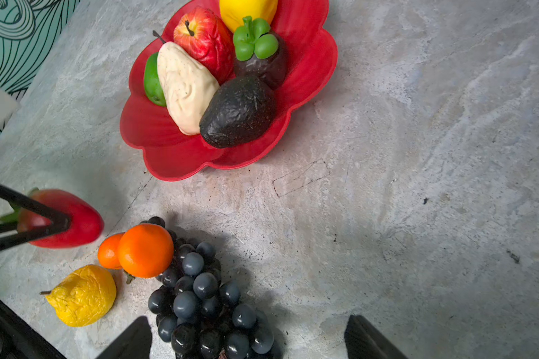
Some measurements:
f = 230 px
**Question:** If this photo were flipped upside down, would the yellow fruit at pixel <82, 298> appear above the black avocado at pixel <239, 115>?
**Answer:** yes

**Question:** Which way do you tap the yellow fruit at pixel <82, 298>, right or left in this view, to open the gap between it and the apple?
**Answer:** left

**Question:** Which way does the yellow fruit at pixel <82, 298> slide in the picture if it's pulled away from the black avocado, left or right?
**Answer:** left

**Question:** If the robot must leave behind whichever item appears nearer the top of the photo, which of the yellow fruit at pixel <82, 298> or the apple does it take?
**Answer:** the yellow fruit

